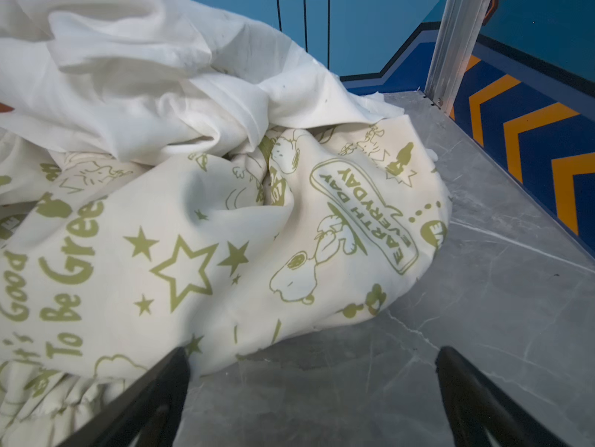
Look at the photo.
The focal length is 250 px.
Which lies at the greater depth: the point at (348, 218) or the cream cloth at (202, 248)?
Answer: point at (348, 218)
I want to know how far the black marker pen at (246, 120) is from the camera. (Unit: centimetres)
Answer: Black marker pen not visible.
